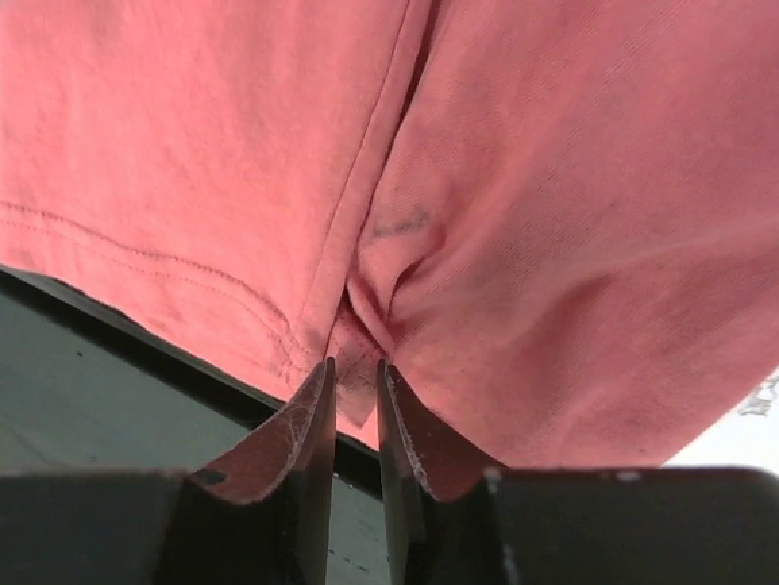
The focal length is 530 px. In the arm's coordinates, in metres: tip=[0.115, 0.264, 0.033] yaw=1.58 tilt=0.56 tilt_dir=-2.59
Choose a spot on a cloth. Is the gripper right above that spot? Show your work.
Cloth: pixel (509, 185)
Spot straight below the gripper: (362, 364)
Gap right in the picture ≈ 0.036 m
Gap up in the picture ≈ 0.054 m
Picture right, in the arm's axes = (cos(yaw), sin(yaw)) = (cos(1.58), sin(1.58)) = (-0.009, 1.000)
Picture up, in the arm's axes = (-sin(yaw), cos(yaw)) = (-1.000, -0.009)
Move = gap right × picture right + gap up × picture up = 0.036 × (-0.009, 1.000) + 0.054 × (-1.000, -0.009) = (-0.054, 0.036) m
New position = tip + move = (0.115, 0.264) + (-0.054, 0.036) = (0.061, 0.300) m
Distance to move = √((-0.054)² + 0.036²) = 0.065 m
Lined up (within 0.02 m)? 0.065 ≥ 0.02, so no
